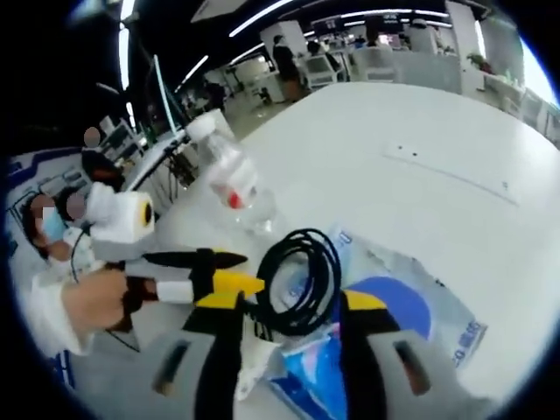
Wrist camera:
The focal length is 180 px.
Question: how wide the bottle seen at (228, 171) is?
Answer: 0.056 m

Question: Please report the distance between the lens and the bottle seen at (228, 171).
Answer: 0.185 m

